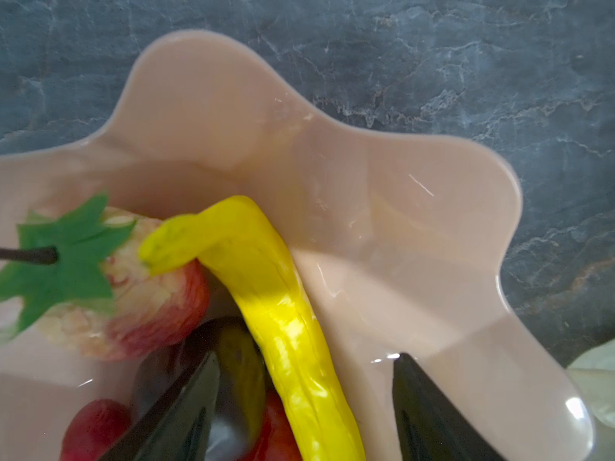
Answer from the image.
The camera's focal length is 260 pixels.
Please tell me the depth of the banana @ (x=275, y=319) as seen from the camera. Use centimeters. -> 11.7 centimeters.
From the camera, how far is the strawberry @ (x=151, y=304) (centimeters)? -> 8.1 centimeters.
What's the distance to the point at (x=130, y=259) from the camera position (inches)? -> 2.9 inches.
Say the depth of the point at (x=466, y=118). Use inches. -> 5.8 inches.
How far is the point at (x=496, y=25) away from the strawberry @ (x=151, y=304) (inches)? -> 8.2 inches.
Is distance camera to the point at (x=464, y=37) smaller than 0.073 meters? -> No.
